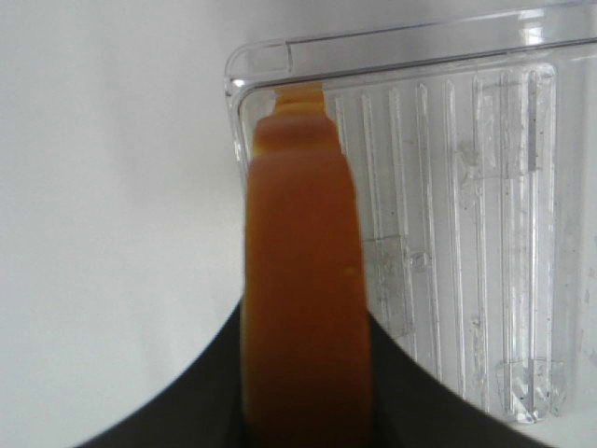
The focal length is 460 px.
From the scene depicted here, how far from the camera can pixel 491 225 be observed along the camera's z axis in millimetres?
206

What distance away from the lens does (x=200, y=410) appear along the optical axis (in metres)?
0.068

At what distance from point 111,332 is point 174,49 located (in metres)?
0.130

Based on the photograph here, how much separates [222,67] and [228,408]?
145 mm

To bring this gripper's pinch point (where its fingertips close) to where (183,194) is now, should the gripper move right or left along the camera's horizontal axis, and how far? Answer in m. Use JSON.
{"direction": "left", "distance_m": 0.049}

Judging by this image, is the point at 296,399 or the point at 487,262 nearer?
the point at 296,399

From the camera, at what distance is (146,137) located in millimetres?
192

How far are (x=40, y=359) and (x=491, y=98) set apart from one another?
0.761 feet

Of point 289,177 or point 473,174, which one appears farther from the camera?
point 473,174

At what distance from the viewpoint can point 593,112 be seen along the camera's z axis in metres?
0.194

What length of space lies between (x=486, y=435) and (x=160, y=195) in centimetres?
16.4

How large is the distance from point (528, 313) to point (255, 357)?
19.3 centimetres

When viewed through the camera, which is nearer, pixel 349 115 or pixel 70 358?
pixel 349 115

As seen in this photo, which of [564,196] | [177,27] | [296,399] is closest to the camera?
[296,399]

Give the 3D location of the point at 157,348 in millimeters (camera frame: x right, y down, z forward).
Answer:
(-65, 68, 217)

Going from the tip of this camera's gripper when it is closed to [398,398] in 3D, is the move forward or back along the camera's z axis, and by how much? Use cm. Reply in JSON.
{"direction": "back", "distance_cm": 4.9}

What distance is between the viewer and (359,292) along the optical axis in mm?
65

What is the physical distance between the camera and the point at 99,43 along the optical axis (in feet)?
0.596

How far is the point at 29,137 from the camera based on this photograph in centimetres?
19.0

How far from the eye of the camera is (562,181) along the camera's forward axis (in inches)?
7.94

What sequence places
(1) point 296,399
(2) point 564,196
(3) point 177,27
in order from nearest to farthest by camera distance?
(1) point 296,399 → (3) point 177,27 → (2) point 564,196

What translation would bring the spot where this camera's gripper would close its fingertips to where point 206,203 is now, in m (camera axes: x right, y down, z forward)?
(-0.039, -0.032, 0.079)

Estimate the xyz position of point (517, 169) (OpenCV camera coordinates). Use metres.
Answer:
(0.095, -0.015, 0.200)

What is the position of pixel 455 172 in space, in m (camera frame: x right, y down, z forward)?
(0.069, -0.014, 0.200)

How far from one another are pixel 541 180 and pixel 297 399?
177 mm

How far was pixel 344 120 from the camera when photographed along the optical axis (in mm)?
193

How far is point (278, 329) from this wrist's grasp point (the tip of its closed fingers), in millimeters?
58
